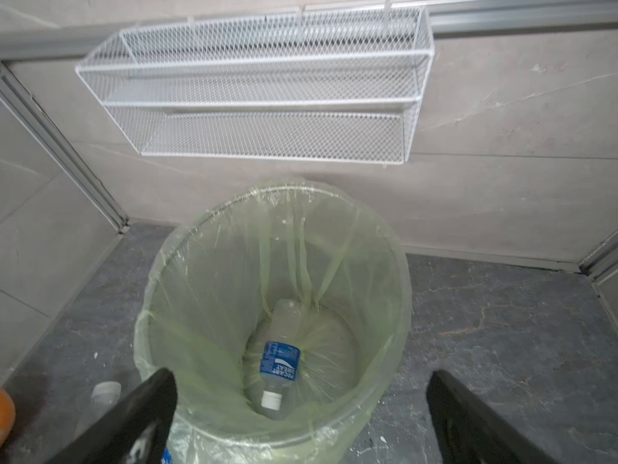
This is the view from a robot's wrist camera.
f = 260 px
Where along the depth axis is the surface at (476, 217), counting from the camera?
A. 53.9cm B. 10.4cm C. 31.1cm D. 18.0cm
A
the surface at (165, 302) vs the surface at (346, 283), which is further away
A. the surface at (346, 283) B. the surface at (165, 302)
A
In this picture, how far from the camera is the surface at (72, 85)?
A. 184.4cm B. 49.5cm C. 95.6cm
B
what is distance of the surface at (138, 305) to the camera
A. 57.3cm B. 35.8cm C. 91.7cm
A
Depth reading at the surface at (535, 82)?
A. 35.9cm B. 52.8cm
A
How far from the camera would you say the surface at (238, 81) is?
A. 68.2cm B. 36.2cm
B
